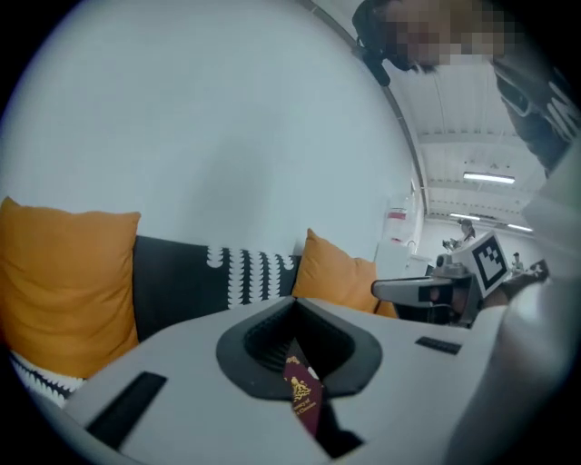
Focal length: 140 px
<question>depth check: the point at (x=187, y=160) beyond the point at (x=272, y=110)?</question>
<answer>no</answer>
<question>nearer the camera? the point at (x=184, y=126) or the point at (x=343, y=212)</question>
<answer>the point at (x=184, y=126)</answer>
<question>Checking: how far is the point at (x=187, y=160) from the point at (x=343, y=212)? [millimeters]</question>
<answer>780 mm</answer>
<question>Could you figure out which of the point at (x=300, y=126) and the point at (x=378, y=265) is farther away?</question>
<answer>the point at (x=378, y=265)</answer>
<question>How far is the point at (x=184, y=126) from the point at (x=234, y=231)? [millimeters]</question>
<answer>378 mm</answer>
